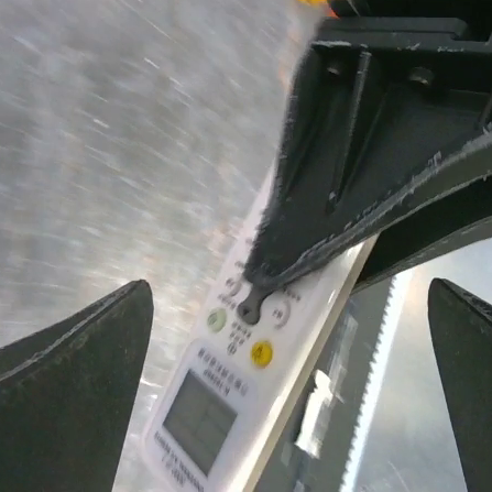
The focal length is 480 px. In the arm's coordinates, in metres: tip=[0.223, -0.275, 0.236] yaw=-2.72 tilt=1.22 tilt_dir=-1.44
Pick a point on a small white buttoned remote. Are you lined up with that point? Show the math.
Small white buttoned remote: at (223, 406)
Going straight down, the gripper lands at: (284, 289)
Offset right in the picture ≈ -0.009 m
Offset up in the picture ≈ -0.037 m
Picture right, in the arm's axes = (cos(yaw), sin(yaw)) = (cos(-2.72), sin(-2.72)) = (-0.912, -0.409)
Picture up, in the arm's axes = (-sin(yaw), cos(yaw)) = (0.409, -0.912)
Move = offset right × picture right + offset up × picture up = -0.009 × (-0.912, -0.409) + (-0.037) × (0.409, -0.912) = (-0.007, 0.037) m
Goal = tip + move = (0.223, -0.275) + (-0.007, 0.037) = (0.216, -0.238) m
Length of the move = √((-0.007)² + 0.037²) = 0.038 m
Lined up (within 0.02 m)? 0.038 ≥ 0.02, so no
